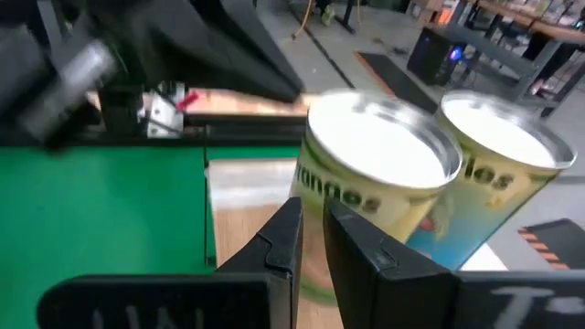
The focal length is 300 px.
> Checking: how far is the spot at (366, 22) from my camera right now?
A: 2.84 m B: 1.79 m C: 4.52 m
C
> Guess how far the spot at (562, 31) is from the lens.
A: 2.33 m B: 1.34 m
A
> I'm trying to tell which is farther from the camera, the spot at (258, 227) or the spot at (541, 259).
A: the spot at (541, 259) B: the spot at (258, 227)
A
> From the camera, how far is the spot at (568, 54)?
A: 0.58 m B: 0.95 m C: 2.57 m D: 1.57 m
C
